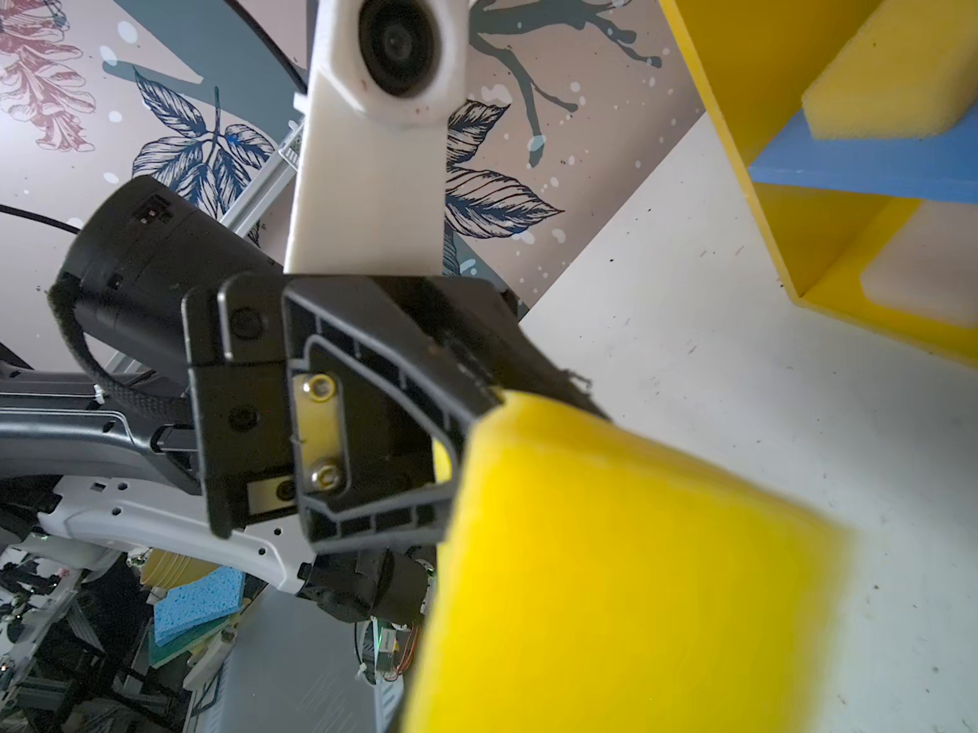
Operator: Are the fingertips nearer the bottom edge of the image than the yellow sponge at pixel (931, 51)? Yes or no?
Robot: Yes
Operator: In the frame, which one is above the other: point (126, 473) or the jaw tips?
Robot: Point (126, 473)
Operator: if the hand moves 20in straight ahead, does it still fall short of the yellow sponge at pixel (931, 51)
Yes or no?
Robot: No
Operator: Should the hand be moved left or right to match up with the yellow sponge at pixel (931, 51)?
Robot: Right
